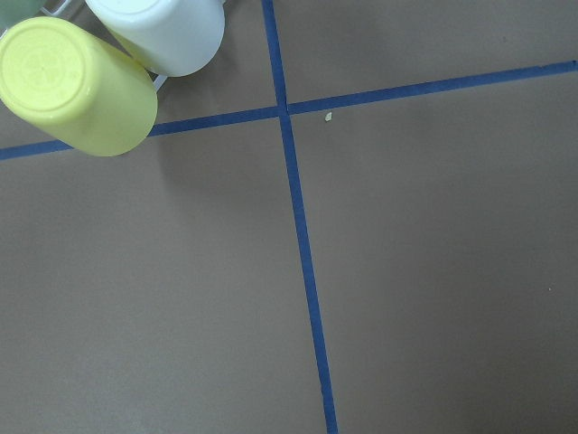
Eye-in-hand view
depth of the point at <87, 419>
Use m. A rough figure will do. 0.39m
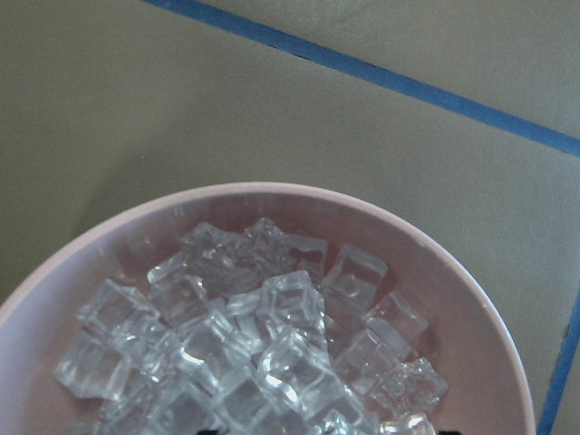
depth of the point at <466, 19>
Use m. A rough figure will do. 0.25m
